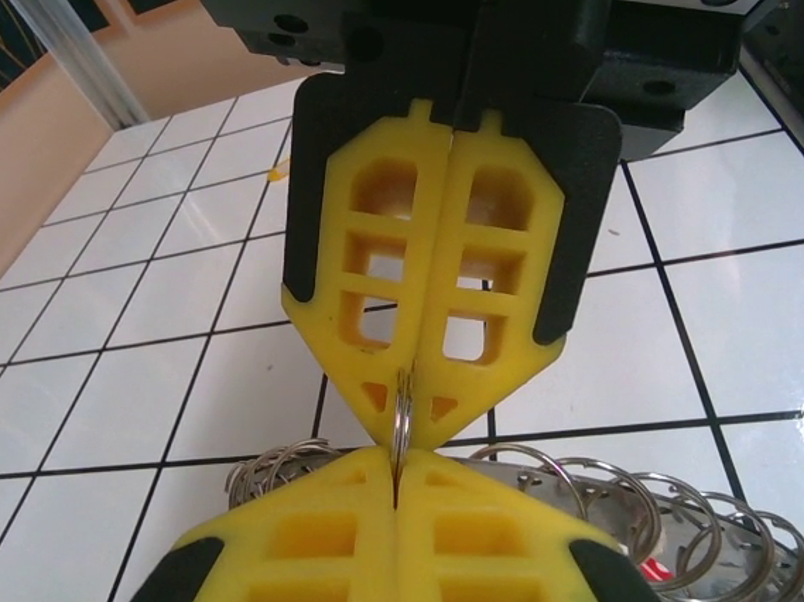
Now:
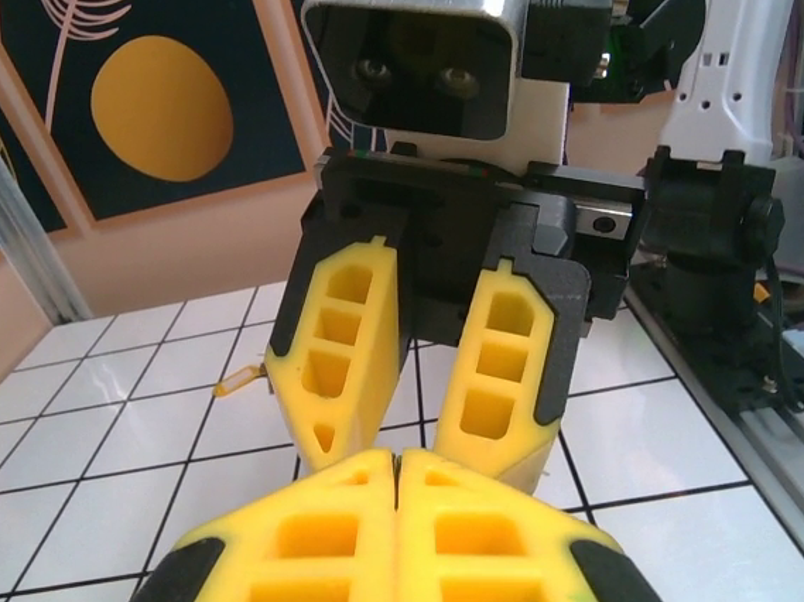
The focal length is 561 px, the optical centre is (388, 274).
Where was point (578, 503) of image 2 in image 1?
[649, 259]
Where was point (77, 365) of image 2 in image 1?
[138, 164]
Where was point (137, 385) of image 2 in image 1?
[195, 177]
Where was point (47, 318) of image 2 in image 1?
[107, 124]
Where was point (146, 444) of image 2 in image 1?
[206, 228]
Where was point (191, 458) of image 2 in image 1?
[249, 238]
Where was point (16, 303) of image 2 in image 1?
[75, 109]
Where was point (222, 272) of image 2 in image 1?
[273, 66]
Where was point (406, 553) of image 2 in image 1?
on the gripper
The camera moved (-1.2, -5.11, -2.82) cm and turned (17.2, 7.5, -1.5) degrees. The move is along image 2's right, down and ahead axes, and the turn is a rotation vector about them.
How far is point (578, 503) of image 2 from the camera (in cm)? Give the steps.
Same point in image 1: (649, 259)
Lens distortion: small
Corrected for the turn = (649, 259) rotated by (-17.2, -7.5, 1.5) degrees = (570, 434)
Shift in y = 434 - 503 = -69 px
Pixels from centre = 434 - 274 = 160 px
Depth = (focal length * move down - pixels from centre * move ahead) / shift = (561 * (-5.11) - 160 * (-2.82)) / (-69) = (-2866.71 - (-451.2)) / (-69) = -2415.51 / (-69) = 35.0 cm
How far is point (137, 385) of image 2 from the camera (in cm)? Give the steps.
Same point in image 1: (195, 177)
Lens distortion: small
Corrected for the turn = (195, 177) rotated by (-17.2, -7.5, 1.5) degrees = (111, 340)
Shift in y = 340 - 385 = -45 px
Pixels from centre = 340 - 274 = 66 px
Depth = (focal length * move down - pixels from centre * move ahead) / shift = (561 * (-5.11) - 66 * (-2.82)) / (-45) = (-2866.71 - (-186.12)) / (-45) = -2680.59 / (-45) = 59.6 cm
